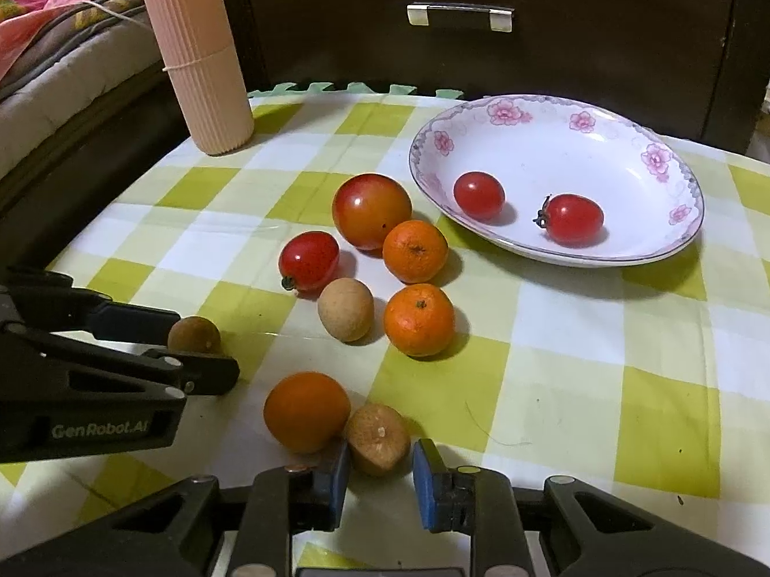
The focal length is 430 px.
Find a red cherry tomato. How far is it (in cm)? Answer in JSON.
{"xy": [310, 256], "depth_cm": 21.3}
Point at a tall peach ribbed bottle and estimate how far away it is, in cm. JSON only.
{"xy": [217, 106], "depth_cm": 29.1}
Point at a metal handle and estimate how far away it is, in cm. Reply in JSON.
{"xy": [421, 15], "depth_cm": 28.3}
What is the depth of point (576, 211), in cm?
20.1
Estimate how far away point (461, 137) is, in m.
0.27
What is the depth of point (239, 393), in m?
0.20
